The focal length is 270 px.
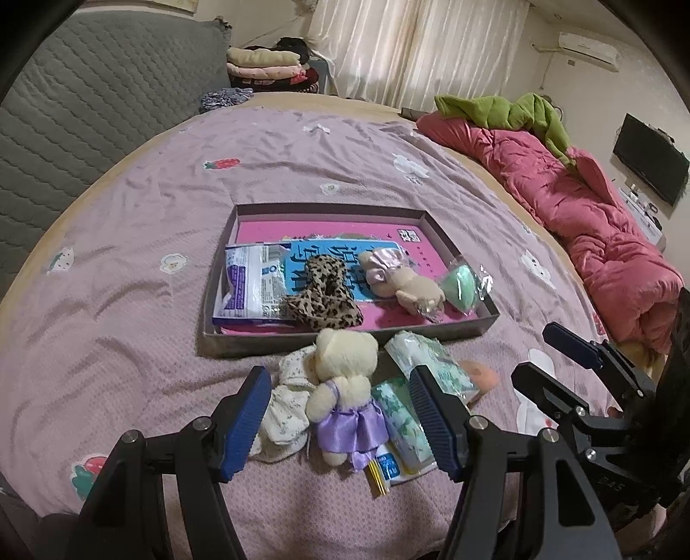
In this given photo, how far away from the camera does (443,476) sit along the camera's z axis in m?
0.178

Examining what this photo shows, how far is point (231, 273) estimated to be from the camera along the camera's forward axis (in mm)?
250

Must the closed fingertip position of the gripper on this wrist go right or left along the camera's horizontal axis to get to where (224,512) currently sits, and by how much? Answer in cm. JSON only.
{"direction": "left", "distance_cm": 2.9}

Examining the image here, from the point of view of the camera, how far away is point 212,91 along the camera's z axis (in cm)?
94.8

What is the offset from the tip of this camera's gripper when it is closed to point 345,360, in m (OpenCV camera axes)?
(0.003, 0.008, 0.057)

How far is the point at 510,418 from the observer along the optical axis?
0.221m

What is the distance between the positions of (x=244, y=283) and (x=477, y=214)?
0.487m

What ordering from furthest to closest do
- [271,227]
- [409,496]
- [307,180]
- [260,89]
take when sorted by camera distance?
[260,89] → [307,180] → [271,227] → [409,496]

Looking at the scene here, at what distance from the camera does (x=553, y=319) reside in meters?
0.338

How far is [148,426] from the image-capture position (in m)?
0.160

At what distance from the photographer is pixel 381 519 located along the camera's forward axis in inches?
6.01

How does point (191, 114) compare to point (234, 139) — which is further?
point (191, 114)

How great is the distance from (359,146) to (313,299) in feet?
1.825

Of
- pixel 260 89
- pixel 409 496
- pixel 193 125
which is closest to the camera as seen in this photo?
pixel 409 496

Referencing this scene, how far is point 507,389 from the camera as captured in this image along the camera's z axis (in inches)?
9.56

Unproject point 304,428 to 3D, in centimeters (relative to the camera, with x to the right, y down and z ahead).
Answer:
(-2.6, 8.9, 16.9)

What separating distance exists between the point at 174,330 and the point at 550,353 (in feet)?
1.515

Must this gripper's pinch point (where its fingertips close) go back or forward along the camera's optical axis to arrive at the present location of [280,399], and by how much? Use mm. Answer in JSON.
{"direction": "forward", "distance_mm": 42}

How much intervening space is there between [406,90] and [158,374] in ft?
9.820

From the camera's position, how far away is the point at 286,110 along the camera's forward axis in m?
0.794

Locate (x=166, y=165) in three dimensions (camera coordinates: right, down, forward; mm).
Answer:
(-386, -299, 431)

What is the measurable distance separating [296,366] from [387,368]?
86 mm

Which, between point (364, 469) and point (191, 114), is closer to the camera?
point (364, 469)

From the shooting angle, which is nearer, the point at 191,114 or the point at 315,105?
the point at 191,114

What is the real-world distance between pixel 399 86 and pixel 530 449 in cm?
295.7

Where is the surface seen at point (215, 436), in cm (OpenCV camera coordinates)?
(-4.1, 4.4, 7.1)

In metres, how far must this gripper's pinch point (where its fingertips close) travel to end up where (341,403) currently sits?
0.061
